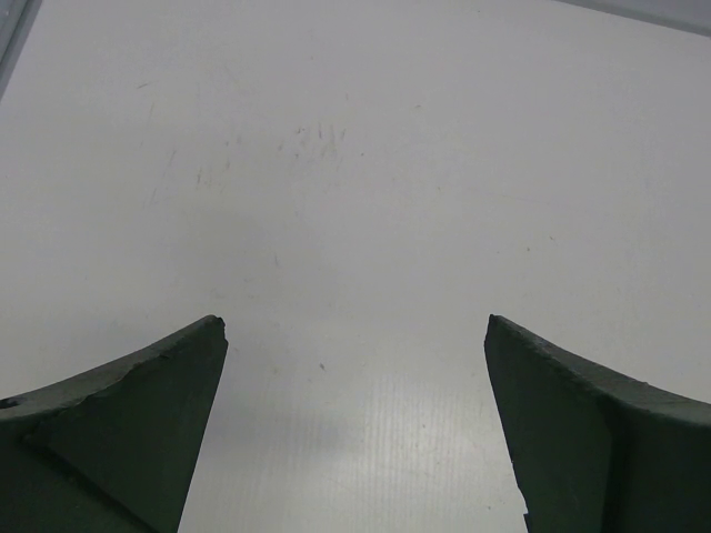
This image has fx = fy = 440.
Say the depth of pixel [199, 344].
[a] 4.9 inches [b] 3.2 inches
a
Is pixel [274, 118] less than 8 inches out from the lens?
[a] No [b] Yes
a
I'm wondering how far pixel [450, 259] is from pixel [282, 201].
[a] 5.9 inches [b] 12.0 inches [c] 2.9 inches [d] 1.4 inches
a
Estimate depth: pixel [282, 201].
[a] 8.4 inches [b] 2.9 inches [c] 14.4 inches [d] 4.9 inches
c
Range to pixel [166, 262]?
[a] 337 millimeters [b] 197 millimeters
a
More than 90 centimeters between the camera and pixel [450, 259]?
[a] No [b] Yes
a
